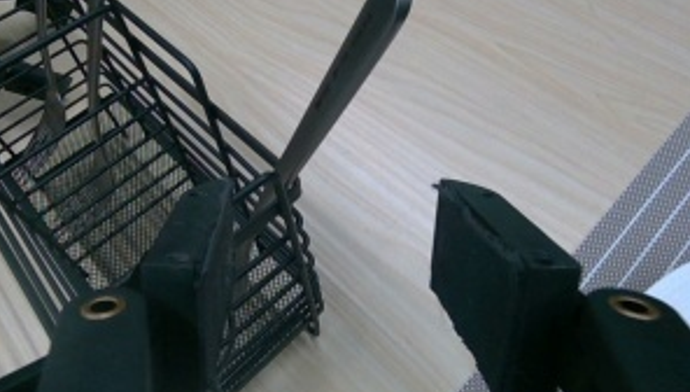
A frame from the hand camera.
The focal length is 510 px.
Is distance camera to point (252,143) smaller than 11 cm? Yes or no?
no
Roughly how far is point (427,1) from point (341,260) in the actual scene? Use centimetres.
22.5 cm
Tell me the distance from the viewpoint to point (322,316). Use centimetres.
26.2 cm
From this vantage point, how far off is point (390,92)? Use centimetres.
34.2 cm
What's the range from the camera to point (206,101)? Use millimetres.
163 mm
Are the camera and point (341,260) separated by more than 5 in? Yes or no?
yes
